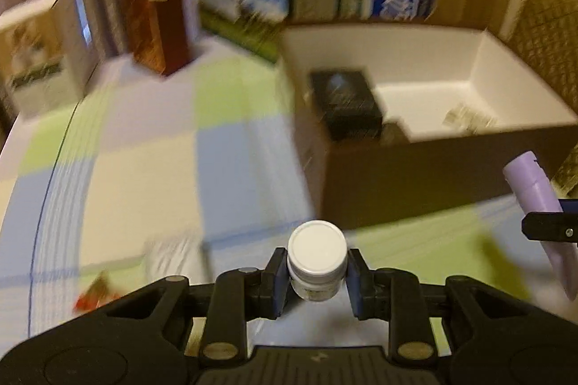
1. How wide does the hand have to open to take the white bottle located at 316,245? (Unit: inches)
about 0.9 inches
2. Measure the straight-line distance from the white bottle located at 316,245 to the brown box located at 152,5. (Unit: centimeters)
about 45.3 centimeters
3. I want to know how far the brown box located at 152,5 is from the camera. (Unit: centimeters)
about 39.6 centimeters
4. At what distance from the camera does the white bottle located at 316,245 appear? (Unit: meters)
about 0.128 meters
